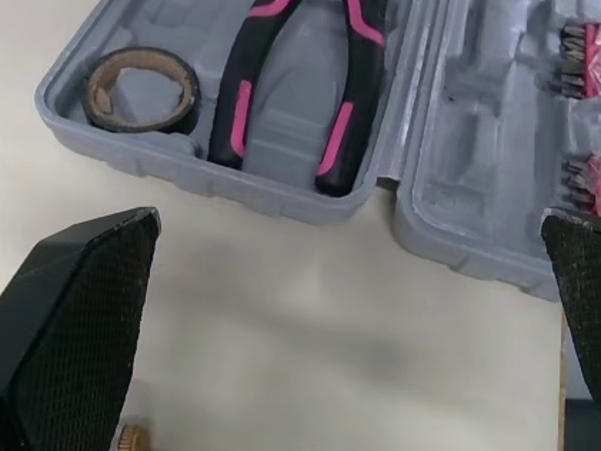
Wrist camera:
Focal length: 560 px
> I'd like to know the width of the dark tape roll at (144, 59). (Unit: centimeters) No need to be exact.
4cm
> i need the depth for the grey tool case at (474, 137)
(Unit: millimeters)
218mm
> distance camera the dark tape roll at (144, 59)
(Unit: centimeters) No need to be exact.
22cm
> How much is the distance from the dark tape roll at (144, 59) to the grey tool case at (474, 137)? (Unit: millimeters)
131mm
